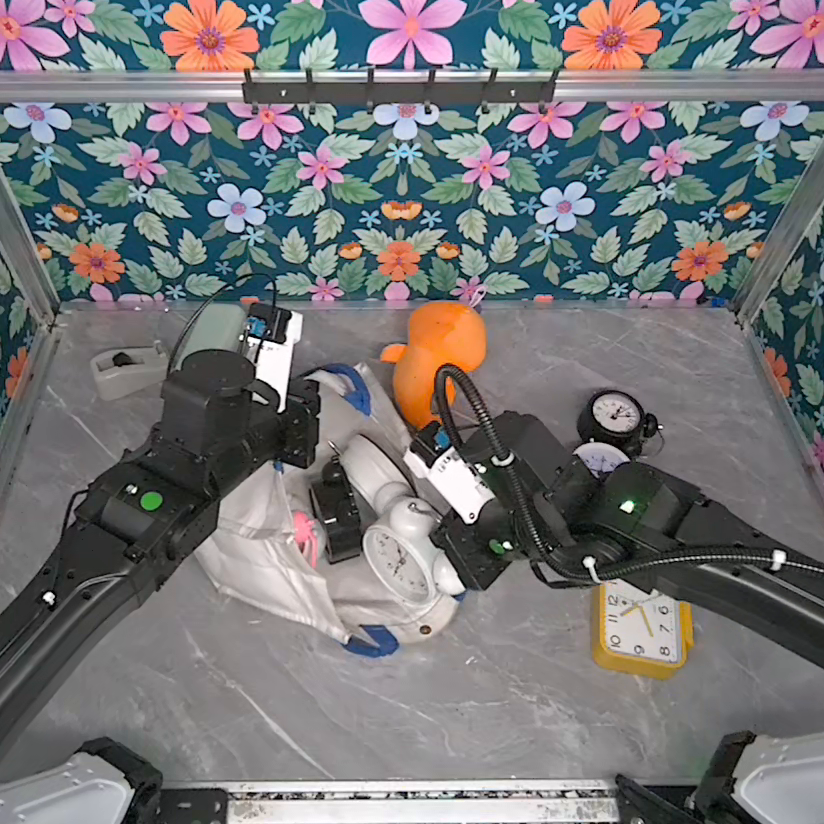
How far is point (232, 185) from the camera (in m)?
1.093
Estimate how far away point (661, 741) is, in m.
0.812
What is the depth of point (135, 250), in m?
1.180
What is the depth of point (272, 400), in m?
0.657
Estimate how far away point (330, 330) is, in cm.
120.6
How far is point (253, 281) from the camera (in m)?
1.236
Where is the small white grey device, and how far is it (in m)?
(118, 377), 1.093 m
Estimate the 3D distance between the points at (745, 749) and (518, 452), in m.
0.378
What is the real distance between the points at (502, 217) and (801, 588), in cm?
77.6
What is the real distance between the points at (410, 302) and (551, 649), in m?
0.606
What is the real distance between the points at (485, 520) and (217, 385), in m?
0.272
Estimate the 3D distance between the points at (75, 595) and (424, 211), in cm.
81.3
